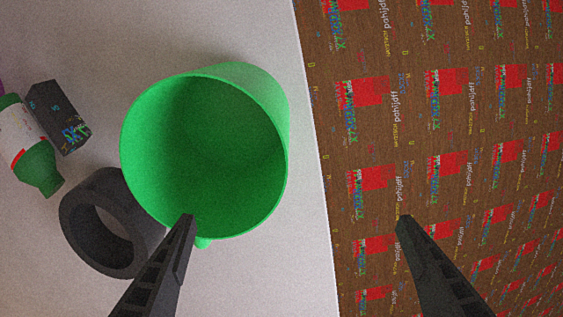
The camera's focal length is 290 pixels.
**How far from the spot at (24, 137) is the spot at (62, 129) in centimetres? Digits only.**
5.7

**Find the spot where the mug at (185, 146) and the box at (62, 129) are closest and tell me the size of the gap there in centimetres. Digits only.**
10.0

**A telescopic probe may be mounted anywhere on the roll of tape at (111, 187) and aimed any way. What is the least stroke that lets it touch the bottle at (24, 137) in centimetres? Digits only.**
1.7

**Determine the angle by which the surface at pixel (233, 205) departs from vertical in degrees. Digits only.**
0

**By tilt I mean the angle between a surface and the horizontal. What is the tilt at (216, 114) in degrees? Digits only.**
0

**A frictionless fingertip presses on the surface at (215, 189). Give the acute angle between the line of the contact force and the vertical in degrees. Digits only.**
90

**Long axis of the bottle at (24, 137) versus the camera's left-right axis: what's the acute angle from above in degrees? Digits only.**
53

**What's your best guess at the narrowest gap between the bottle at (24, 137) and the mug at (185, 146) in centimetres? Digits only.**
14.6

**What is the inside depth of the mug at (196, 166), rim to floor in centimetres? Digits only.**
9.6

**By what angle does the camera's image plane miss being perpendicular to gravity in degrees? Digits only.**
22

